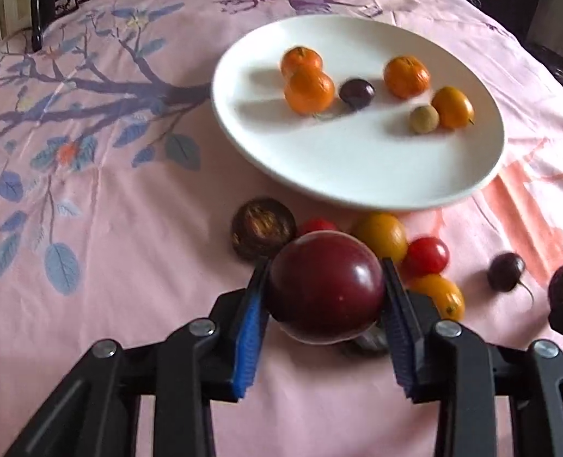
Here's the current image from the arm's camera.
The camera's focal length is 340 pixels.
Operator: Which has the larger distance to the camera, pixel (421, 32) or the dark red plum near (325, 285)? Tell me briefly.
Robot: Pixel (421, 32), it's more distant.
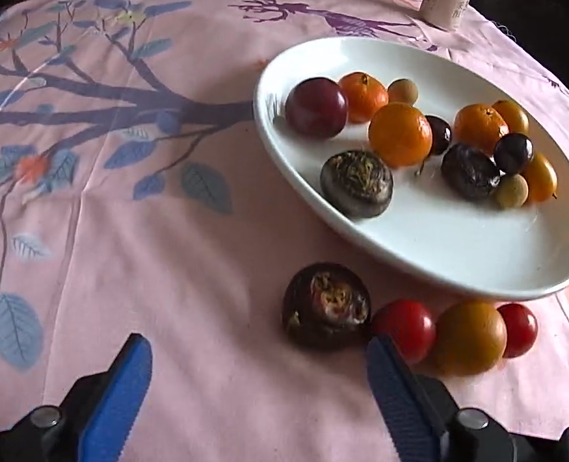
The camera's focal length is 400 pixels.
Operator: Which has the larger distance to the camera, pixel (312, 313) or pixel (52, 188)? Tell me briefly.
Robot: Pixel (52, 188), it's more distant.
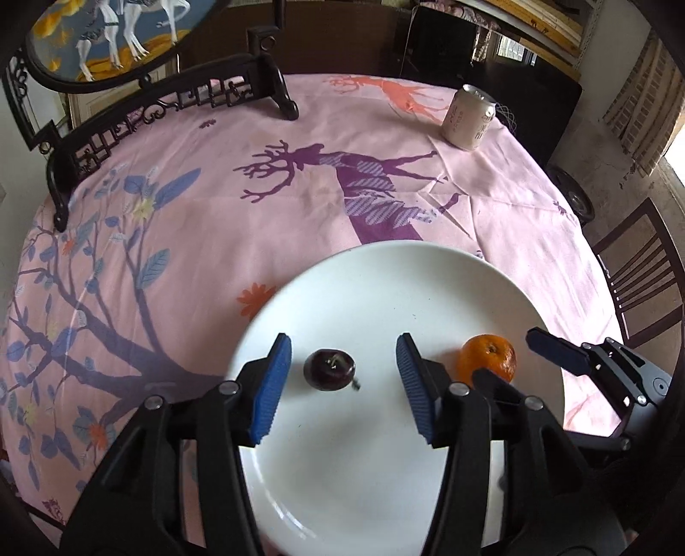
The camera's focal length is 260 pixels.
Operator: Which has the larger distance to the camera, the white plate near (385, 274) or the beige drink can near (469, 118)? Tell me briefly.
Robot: The beige drink can, it's more distant.
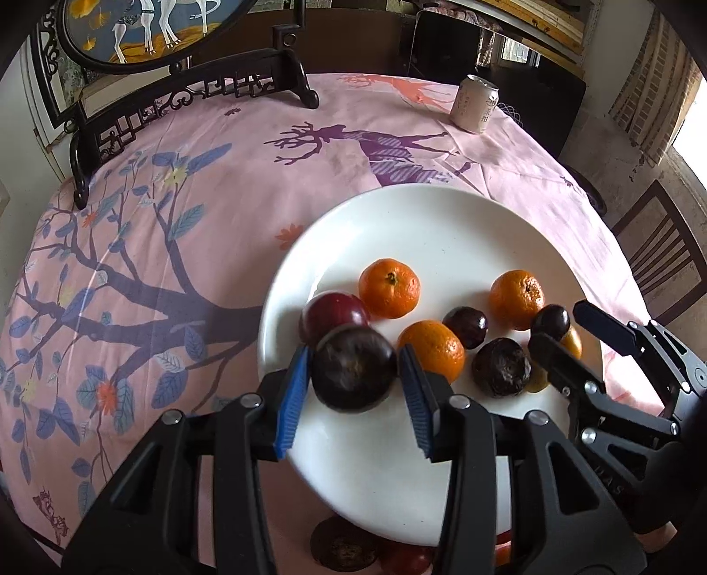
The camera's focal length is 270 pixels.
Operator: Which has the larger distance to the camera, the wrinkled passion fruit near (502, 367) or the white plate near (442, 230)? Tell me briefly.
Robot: The white plate, it's more distant.
